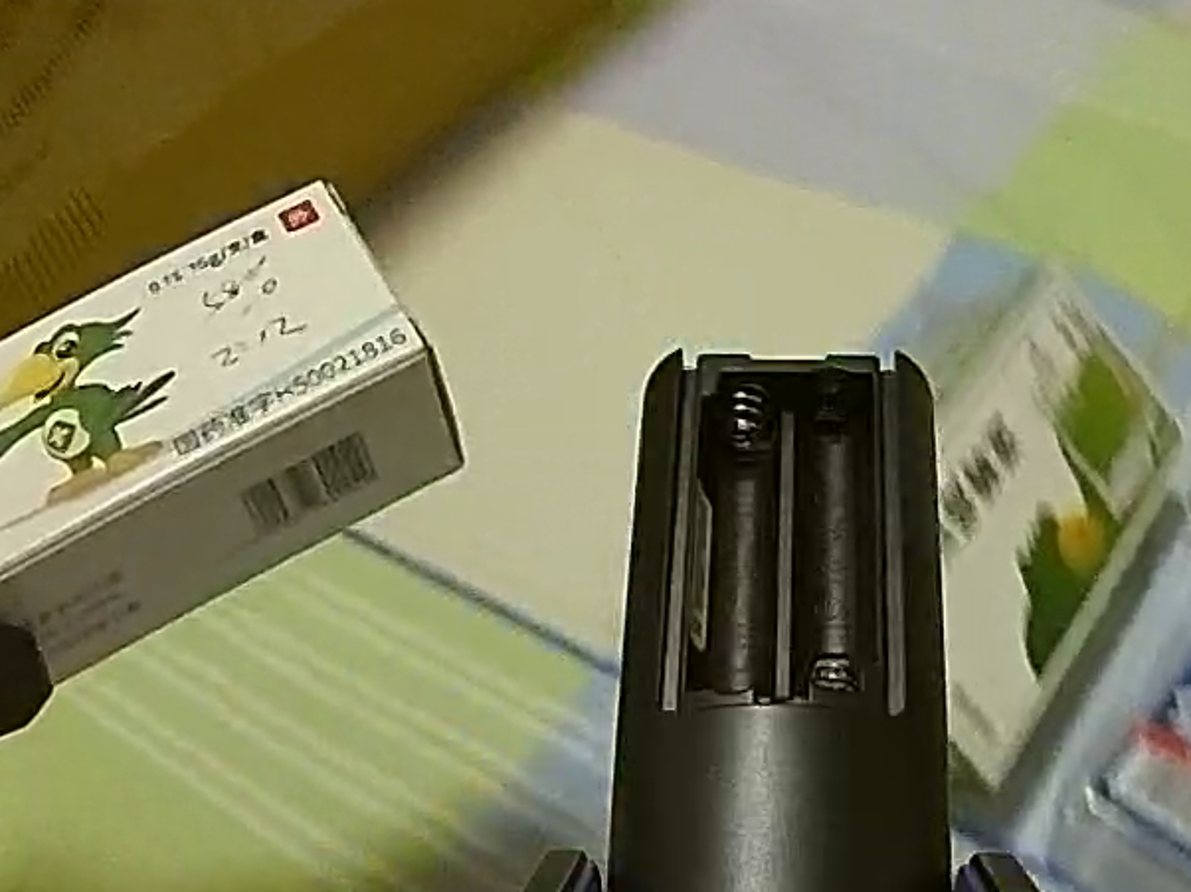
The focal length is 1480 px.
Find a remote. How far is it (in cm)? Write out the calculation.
Pixel: (786, 752)
Edges: (610, 827), (948, 827)
Apparent size = 948 - 610 = 338 px
Physical size ~ 3.5 cm
Distance from the camera = focal length * physical size / apparent size = 1480 * 3.5 / 338 = 15.3 cm
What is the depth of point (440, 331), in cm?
38.7
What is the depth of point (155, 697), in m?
0.31
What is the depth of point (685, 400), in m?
0.17
